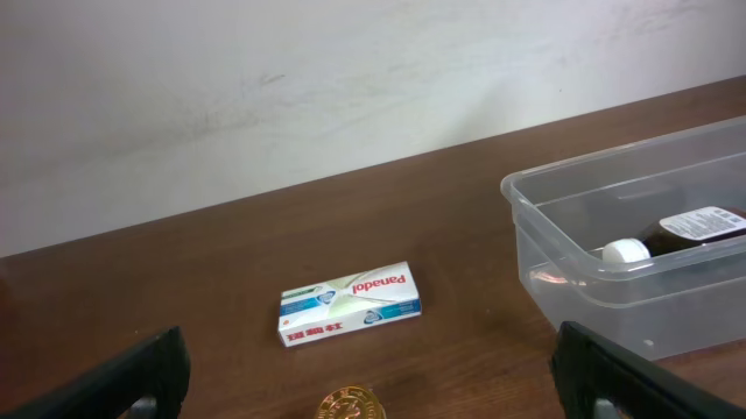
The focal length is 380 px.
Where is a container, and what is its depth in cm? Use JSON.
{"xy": [661, 303], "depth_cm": 21.9}
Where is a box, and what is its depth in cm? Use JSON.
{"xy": [364, 300], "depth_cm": 32.6}
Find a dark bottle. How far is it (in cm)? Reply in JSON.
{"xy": [692, 228], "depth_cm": 30.1}
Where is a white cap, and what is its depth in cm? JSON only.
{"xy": [625, 250], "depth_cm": 28.5}
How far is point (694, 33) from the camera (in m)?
0.610
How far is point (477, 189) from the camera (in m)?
0.501
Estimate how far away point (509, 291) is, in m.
0.333
